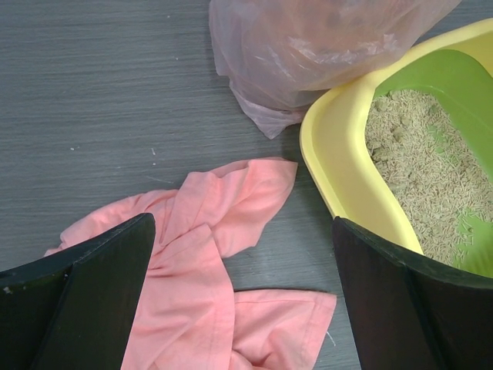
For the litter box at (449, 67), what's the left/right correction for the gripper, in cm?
Right 27.0cm.
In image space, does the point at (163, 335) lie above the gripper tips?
No.
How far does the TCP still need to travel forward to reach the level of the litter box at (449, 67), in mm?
294mm.
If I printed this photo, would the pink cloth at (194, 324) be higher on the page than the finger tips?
No.
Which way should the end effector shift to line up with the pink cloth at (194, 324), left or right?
Left.
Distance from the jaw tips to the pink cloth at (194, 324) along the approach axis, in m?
0.013m.
